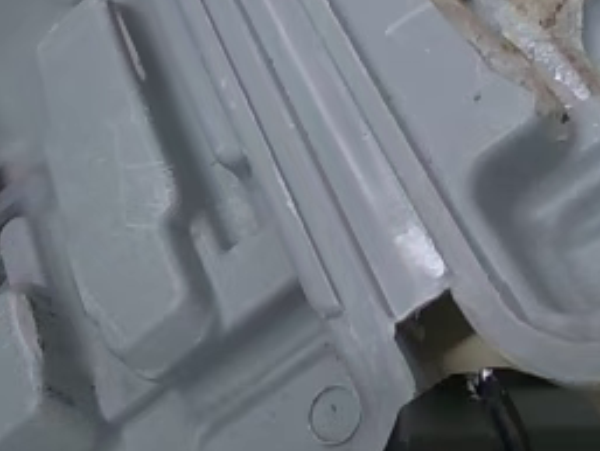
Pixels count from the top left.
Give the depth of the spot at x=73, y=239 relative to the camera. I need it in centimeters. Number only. 14.5
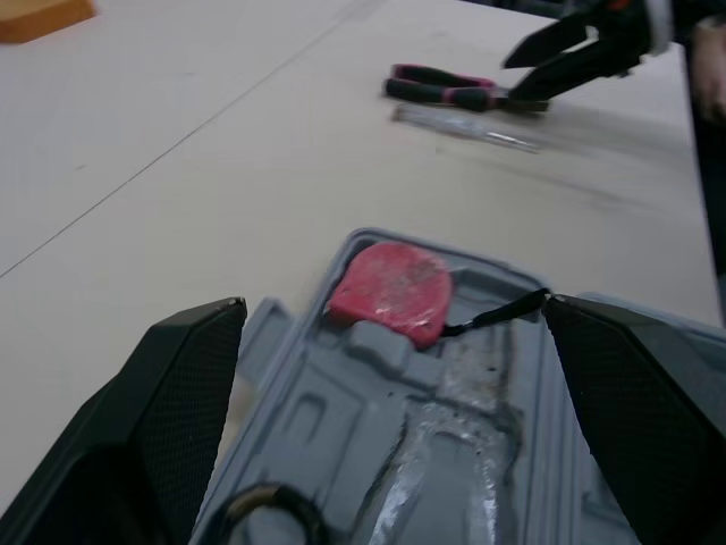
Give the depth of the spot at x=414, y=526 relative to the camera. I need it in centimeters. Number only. 17.0
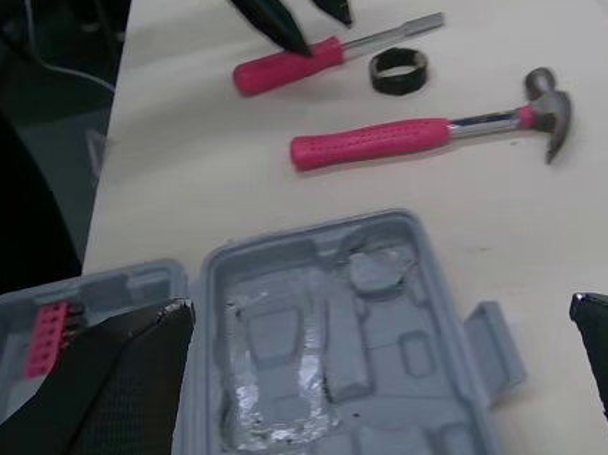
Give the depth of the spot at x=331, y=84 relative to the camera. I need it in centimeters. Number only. 44.3
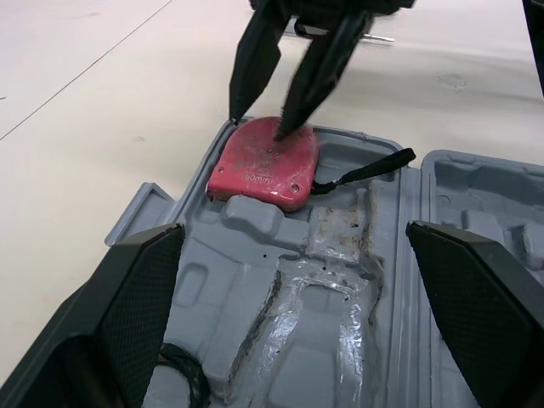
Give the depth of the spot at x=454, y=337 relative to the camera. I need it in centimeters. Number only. 7.8
